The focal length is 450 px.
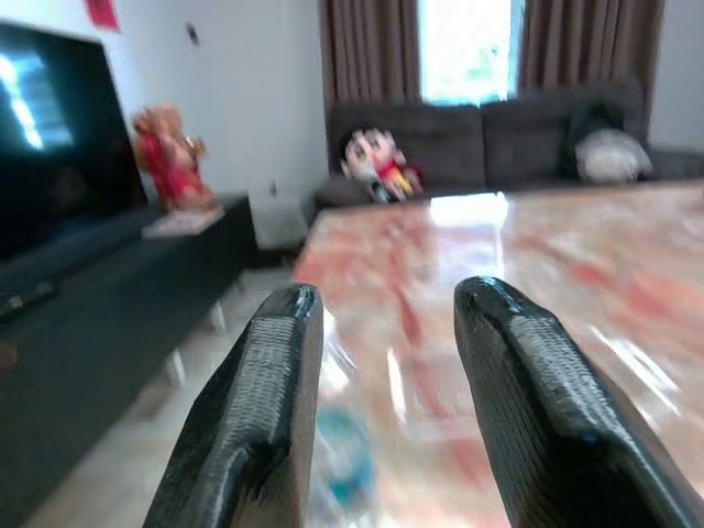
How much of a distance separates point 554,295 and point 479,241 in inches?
8.37

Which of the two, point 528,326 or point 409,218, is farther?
point 409,218

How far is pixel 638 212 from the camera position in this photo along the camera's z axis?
0.792m

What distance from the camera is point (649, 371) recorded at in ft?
1.202

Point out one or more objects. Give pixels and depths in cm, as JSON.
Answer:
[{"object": "blurred bottle", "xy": [347, 462], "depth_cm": 22.2}]

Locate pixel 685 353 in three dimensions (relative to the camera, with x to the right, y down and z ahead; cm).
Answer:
(28.2, 8.2, 38.3)

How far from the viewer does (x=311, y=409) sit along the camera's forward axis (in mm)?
71

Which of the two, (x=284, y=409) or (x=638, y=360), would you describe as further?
(x=638, y=360)

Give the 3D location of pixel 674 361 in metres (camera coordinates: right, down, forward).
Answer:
(0.267, 0.087, 0.375)

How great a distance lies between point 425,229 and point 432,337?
37.0 centimetres

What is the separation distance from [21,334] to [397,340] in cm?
82.0

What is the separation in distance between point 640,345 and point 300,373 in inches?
16.94

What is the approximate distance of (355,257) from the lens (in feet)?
2.248

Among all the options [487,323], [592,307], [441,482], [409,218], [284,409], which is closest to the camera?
[284,409]

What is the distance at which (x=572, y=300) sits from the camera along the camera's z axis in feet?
1.604

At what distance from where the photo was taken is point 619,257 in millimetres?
589

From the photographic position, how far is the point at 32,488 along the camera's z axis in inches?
33.99

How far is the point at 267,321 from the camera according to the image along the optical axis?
0.072 metres
